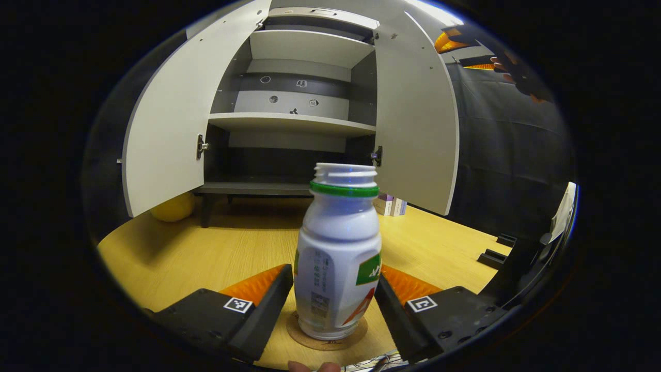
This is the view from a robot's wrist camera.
At what distance from the camera does the spot at pixel (245, 241) appear? Roughly 32.5 centimeters.
How much farther from the viewer is the spot at pixel (454, 226) than the spot at pixel (438, 111)? Roughly 24.3 centimeters.
I'm trying to figure out how much farther back the spot at pixel (293, 137) is than the spot at pixel (355, 129). Any idea? Roughly 16.3 centimeters.
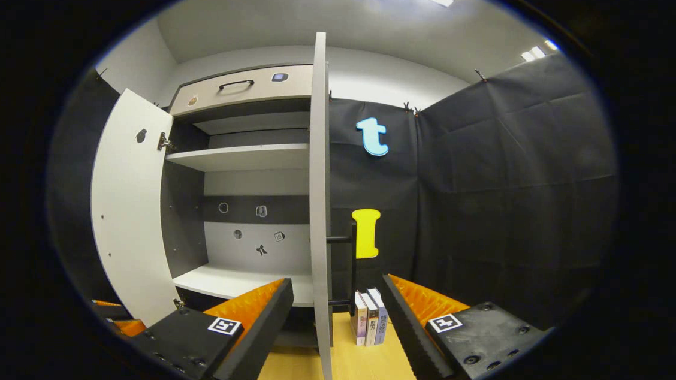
At what distance from the camera does the spot at pixel (242, 207) appear? Roughly 58.5 centimeters.
How much farther from the viewer is the spot at pixel (410, 74) than the spot at pixel (259, 176)? Roughly 51.9 centimeters.
